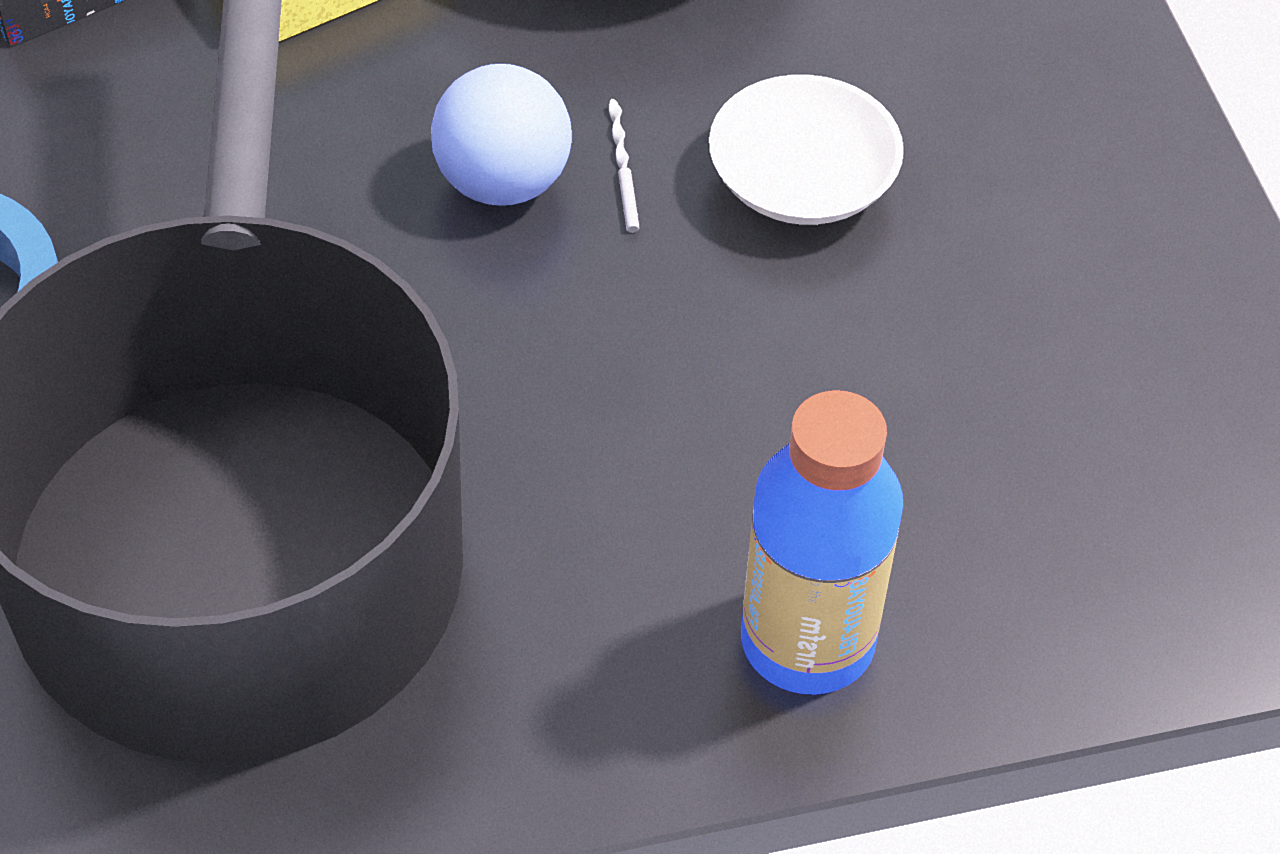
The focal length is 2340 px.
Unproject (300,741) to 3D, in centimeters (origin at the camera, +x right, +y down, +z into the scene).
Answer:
(-11.7, 10.8, 80.5)

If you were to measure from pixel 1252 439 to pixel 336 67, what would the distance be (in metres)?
0.413

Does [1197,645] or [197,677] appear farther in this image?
[1197,645]

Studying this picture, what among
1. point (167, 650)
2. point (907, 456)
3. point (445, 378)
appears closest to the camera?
point (167, 650)

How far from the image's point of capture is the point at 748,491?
0.879 metres

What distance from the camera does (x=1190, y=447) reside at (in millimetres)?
895

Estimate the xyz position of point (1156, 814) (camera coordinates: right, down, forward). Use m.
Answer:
(0.405, 0.304, 1.834)

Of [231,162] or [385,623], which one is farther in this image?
[231,162]

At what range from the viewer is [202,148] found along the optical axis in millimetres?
976

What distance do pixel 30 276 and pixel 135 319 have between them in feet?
0.238

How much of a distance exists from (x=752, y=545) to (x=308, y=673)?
0.505ft

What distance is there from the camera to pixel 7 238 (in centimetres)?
91.5

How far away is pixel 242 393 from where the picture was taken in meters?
0.896

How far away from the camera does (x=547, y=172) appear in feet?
3.059

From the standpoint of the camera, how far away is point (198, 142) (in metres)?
0.978

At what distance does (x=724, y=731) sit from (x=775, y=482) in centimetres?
10.7

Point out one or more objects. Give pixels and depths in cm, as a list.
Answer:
- ball (501, 134): 91.7 cm
- bowl (806, 148): 97.7 cm

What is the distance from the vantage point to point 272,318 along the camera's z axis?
867mm
